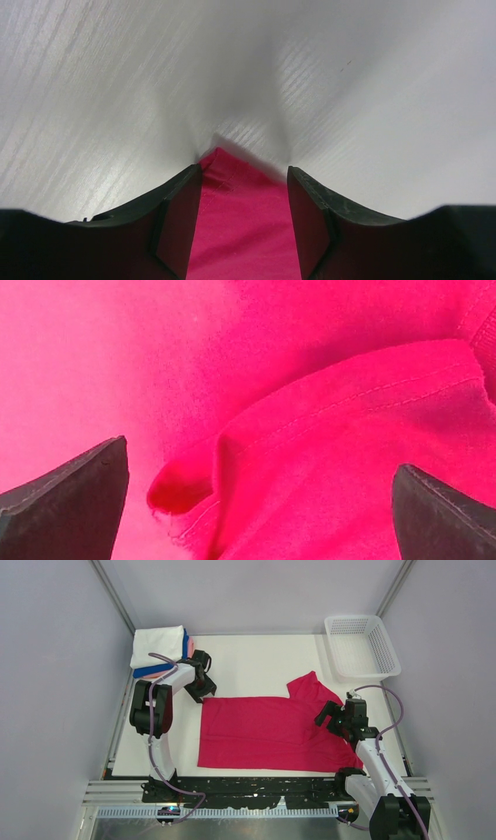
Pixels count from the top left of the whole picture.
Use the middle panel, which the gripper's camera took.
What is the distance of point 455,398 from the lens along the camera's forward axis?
160 mm

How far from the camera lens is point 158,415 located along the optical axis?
8.60 inches

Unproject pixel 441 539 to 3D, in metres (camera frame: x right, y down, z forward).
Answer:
(0.044, 0.027, 0.107)

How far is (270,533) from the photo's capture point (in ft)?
0.692

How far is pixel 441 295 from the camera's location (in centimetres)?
16.0

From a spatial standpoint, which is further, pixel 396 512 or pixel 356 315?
pixel 356 315

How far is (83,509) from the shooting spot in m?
0.117

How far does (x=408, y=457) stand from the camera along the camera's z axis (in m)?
0.177

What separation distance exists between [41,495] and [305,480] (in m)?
0.115

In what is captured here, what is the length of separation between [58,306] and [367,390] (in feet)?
0.491

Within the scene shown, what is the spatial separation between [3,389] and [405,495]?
0.214 metres

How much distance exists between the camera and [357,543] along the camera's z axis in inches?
7.68

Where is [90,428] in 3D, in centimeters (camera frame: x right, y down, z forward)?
(-7.7, 0.4, 23.7)

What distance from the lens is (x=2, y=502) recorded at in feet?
0.360

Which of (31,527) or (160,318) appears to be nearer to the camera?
(31,527)

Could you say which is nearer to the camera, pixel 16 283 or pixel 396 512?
pixel 396 512

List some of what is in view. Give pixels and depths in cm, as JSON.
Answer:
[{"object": "folded-over sleeve", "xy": [368, 437], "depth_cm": 18.2}]

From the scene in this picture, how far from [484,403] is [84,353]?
0.172 m
